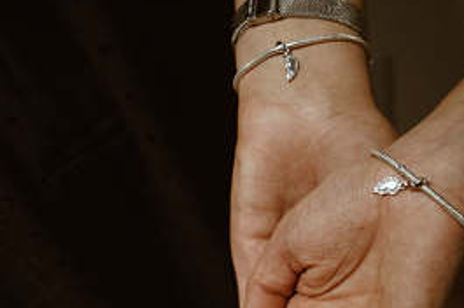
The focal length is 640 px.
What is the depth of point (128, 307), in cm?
33.0
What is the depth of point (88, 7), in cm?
24.4
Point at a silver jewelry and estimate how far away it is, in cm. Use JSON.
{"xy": [291, 58], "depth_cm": 29.9}
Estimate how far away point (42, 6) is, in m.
0.247
